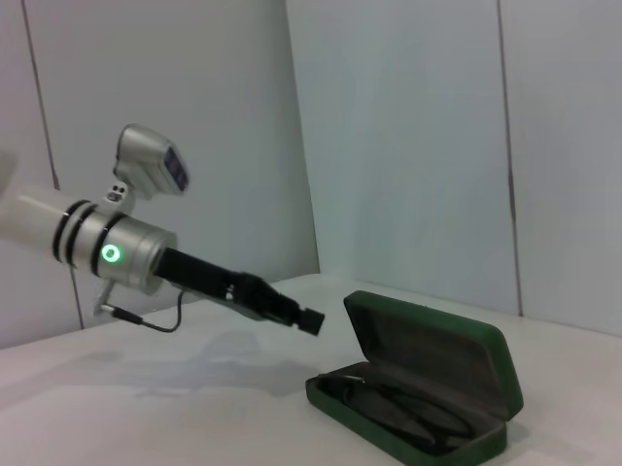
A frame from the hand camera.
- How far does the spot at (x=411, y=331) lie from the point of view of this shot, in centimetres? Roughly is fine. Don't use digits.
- forty-two centimetres
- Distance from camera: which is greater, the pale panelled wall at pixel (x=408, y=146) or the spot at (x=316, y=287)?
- the spot at (x=316, y=287)
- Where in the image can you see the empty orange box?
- empty orange box not visible
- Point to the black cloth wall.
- not in frame
